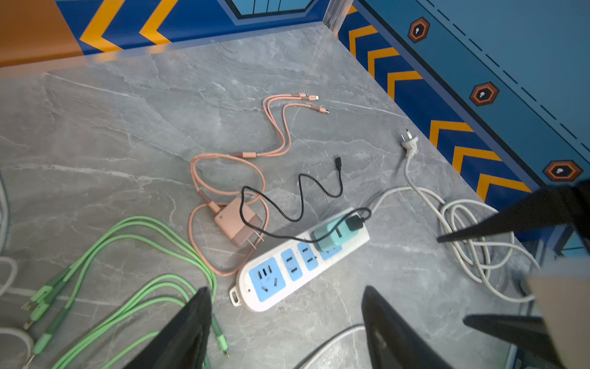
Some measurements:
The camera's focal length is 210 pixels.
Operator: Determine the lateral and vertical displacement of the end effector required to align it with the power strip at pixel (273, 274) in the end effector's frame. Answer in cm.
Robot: Move the gripper 1.8 cm left and 11.1 cm down.
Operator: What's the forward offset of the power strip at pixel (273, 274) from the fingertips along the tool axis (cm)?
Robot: Around 10.5 cm forward.
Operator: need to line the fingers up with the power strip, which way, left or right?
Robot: My answer: left.
